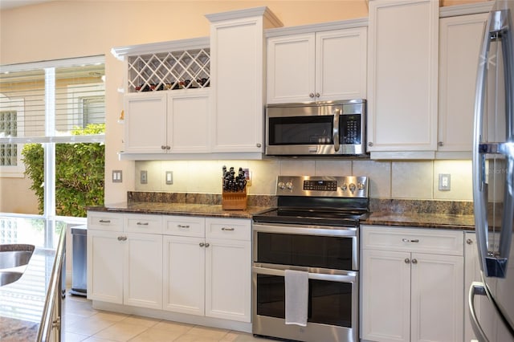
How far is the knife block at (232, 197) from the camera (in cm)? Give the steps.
Edges: (221, 199), (247, 199)
Physical size: about 20.7 cm
Apparent size = 247 - 221 = 26 px
Focal length: about 410 px
Depth = focal length * physical size / apparent size = 410 * 20.7 / 26 = 326.4 cm
